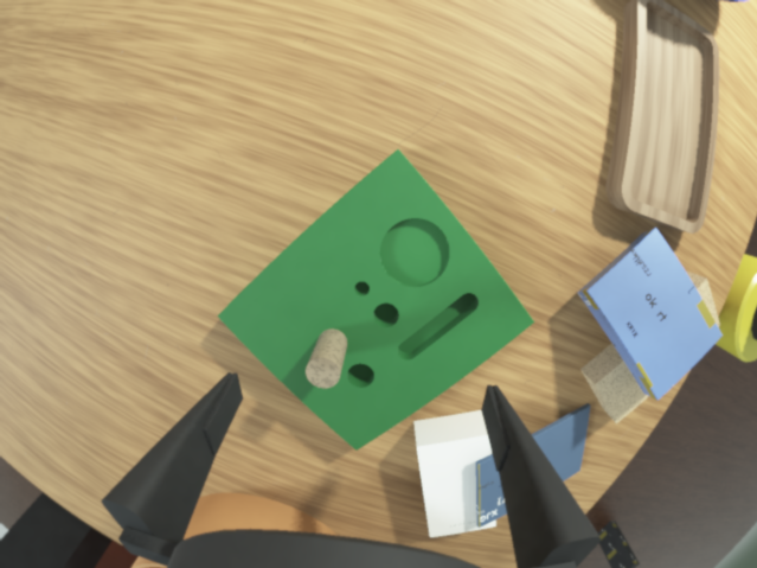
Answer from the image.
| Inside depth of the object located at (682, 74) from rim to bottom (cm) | 1 |
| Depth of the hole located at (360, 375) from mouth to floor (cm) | 1 |
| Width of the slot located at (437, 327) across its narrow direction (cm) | 1 |
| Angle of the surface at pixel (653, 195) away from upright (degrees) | 90 |
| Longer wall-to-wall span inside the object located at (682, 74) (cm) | 14 |
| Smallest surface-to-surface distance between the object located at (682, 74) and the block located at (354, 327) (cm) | 9 |
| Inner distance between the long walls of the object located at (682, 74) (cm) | 7 |
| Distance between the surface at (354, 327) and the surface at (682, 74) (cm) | 28 |
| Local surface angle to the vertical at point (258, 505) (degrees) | 17 |
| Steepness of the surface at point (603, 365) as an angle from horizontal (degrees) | 90 |
